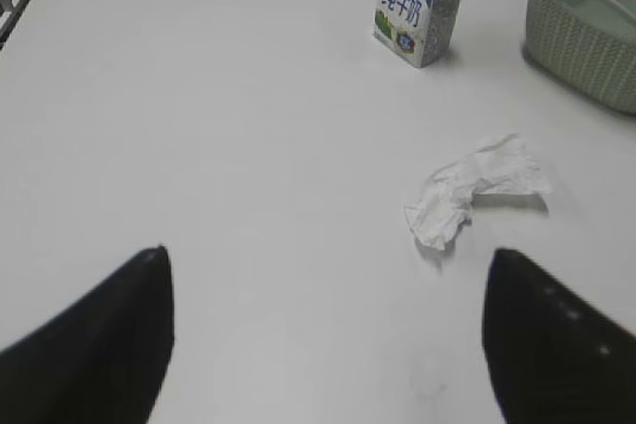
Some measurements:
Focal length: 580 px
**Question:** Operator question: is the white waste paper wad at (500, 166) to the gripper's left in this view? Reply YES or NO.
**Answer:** NO

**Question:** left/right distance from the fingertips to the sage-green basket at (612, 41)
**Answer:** Right by 22.0 centimetres

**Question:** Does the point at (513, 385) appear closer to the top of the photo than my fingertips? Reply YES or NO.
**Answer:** NO

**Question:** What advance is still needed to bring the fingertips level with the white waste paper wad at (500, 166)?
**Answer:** 29.7 centimetres

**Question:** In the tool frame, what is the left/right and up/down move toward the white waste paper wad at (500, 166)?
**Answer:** Right by 13.0 centimetres, then down by 9.9 centimetres

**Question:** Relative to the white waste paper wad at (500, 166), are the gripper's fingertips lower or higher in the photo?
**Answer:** Lower

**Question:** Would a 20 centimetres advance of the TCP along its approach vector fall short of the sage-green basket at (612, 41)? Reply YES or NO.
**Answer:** YES

